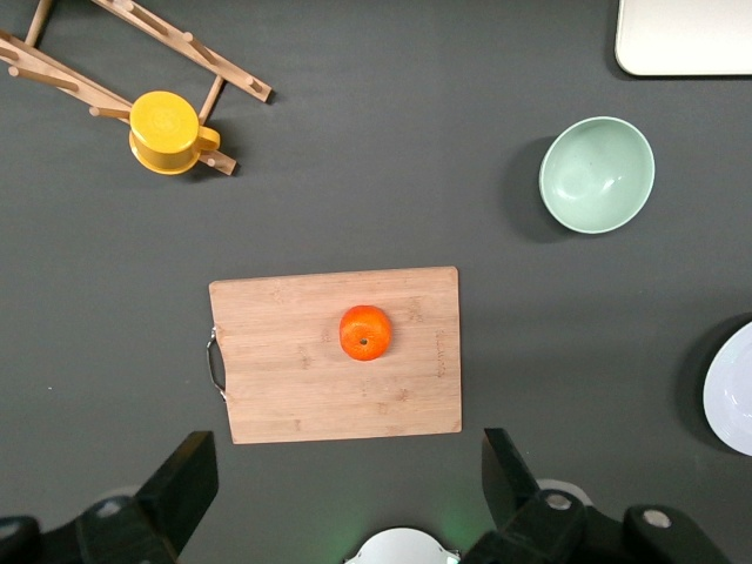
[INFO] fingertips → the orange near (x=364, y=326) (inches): 15.6
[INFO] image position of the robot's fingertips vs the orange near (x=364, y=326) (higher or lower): lower
